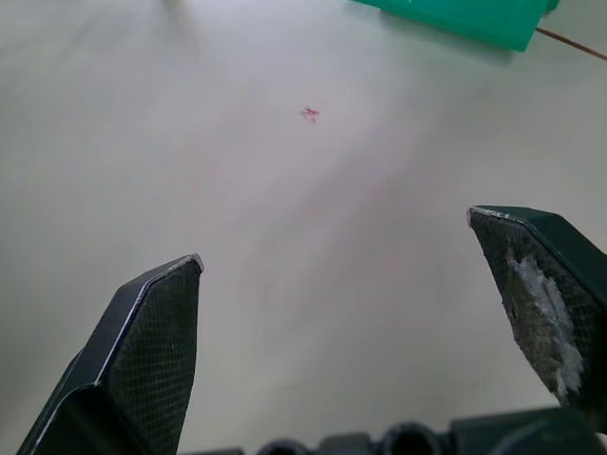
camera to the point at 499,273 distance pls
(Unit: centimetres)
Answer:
9.0
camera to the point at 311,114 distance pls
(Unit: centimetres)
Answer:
25.6
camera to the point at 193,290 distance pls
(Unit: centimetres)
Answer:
9.8
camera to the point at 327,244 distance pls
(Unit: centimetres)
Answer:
20.8
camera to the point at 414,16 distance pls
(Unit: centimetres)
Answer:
25.1
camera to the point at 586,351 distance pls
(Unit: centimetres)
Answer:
6.3
